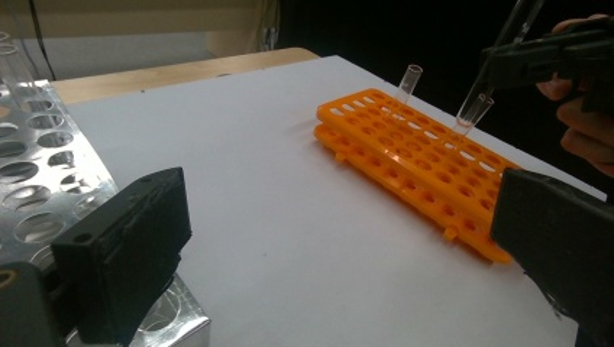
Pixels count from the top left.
Can you tell me which is farther away, the orange rack @ (x=413, y=158) or the surface at (x=270, y=265)?
A. the surface at (x=270, y=265) B. the orange rack @ (x=413, y=158)

B. the orange rack @ (x=413, y=158)

Between the surface at (x=375, y=333) and the held tube @ (x=478, y=109), which is at greater depth?
A. the surface at (x=375, y=333) B. the held tube @ (x=478, y=109)

B. the held tube @ (x=478, y=109)

please estimate depth for the surface at (x=300, y=168)
A. 159 mm B. 344 mm

B. 344 mm

Could you figure out which of the surface at (x=236, y=93) and the surface at (x=375, y=262) is farther away?
A. the surface at (x=236, y=93) B. the surface at (x=375, y=262)

A. the surface at (x=236, y=93)

Which one's nearer, the surface at (x=374, y=84) or the surface at (x=584, y=234)?
A. the surface at (x=584, y=234) B. the surface at (x=374, y=84)

A. the surface at (x=584, y=234)

